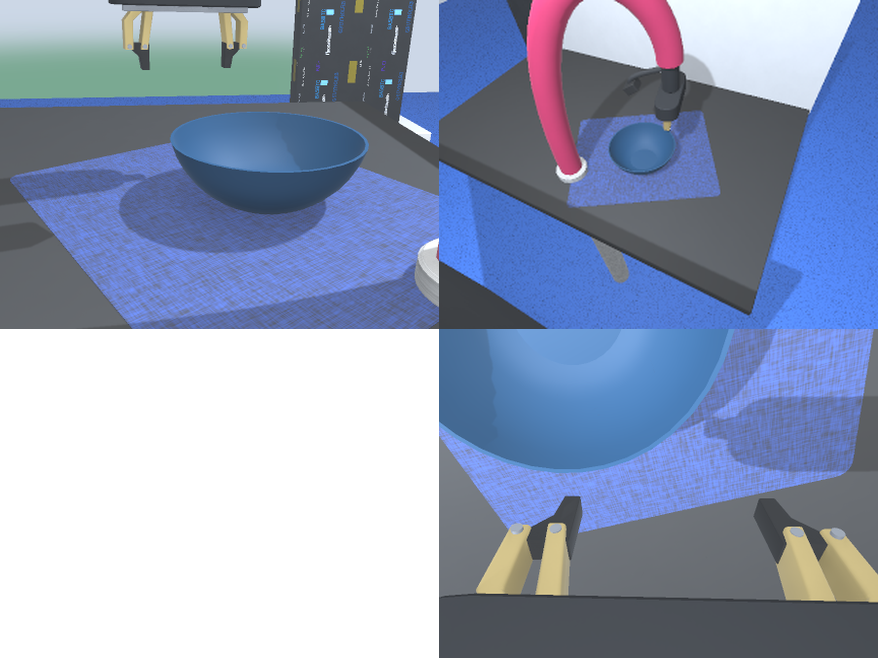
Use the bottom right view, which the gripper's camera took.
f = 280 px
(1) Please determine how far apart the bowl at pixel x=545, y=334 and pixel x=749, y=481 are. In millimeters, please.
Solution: Estimated: 220 millimeters.
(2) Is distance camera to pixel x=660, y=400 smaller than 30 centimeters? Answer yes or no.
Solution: Yes.
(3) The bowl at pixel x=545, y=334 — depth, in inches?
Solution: Somewhere near 7.2 inches.
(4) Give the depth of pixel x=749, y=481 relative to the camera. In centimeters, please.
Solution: Maybe 28.4 centimeters.
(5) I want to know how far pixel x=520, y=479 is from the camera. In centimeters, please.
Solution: Depth: 26.0 centimeters.
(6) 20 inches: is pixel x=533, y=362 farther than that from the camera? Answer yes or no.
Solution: No.
